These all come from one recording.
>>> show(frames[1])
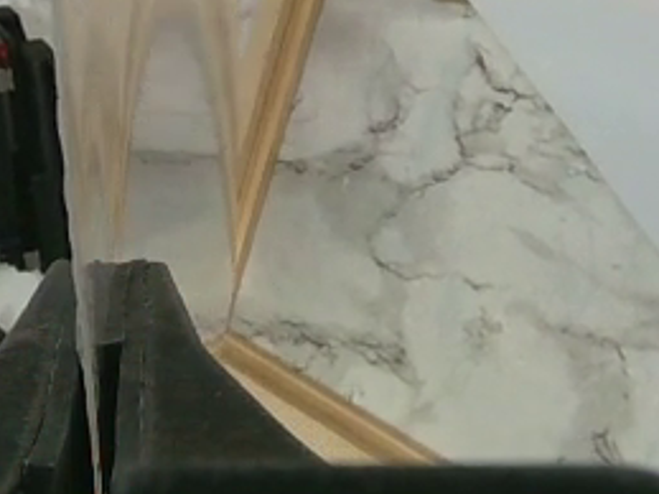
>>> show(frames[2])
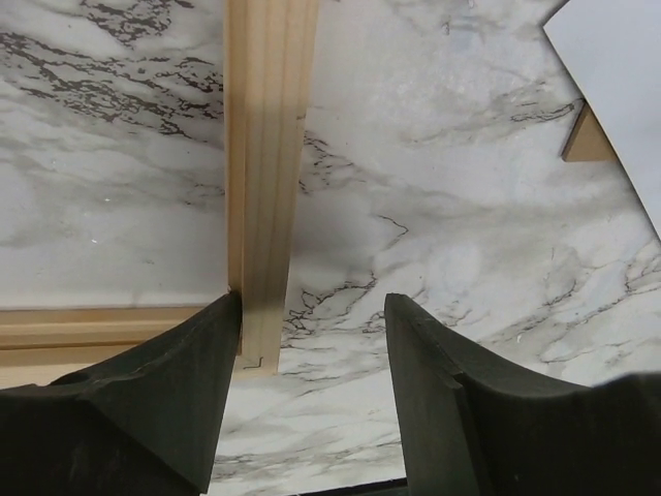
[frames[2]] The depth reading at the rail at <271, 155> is 11.0 centimetres.
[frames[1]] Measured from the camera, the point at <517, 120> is 40.6 centimetres away.
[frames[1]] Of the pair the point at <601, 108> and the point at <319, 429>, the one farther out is the point at <319, 429>.
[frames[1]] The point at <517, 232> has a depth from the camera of 41.0 centimetres.
